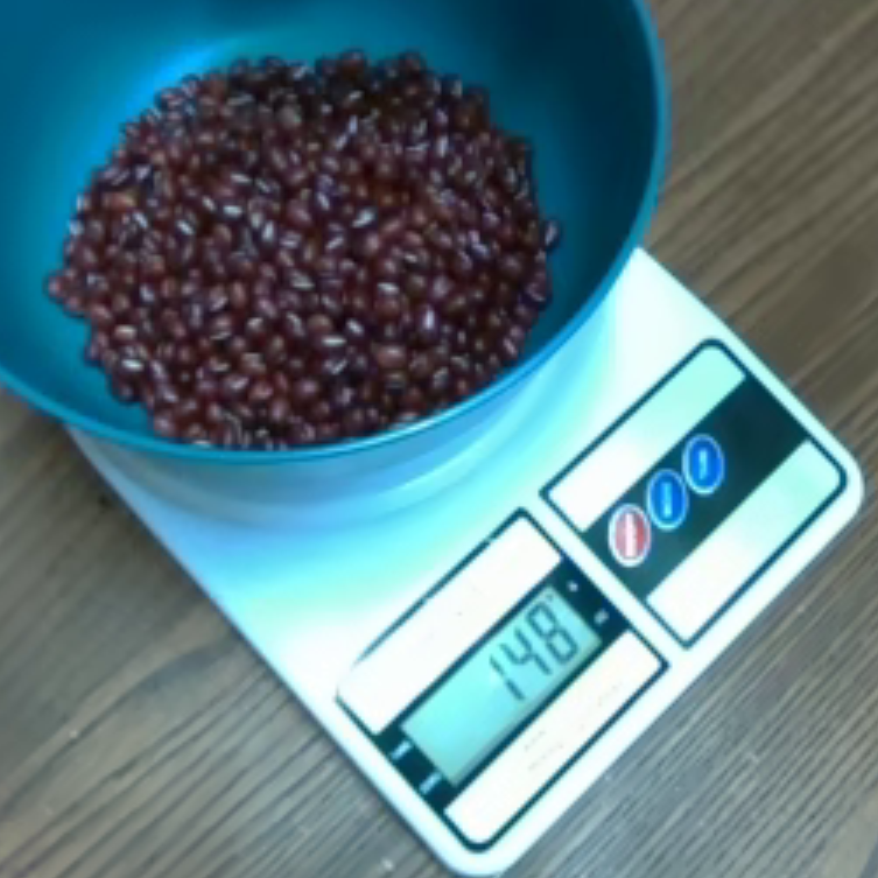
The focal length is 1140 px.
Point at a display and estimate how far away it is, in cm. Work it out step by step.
Pixel: (526, 659)
Edges: (428, 755), (576, 612)
Size in pixels = √((576 − 428)² + (755 − 612)²) = 206 px
True size ≈ 5.2 cm
Distance from the camera = focal length × true size / size in pixels = 1140 × 5.2 / 206 = 28.8 cm
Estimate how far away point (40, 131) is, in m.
0.283
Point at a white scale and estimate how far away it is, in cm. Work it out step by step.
Pixel: (484, 599)
Edges: (274, 670), (678, 282)
Size in pixels = √((678 − 274)² + (670 − 282)²) = 560 px
True size ≈ 15.2 cm
Distance from the camera = focal length × true size / size in pixels = 1140 × 15.2 / 560 = 30.9 cm
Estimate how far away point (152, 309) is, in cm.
27.6
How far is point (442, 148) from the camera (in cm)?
29.2
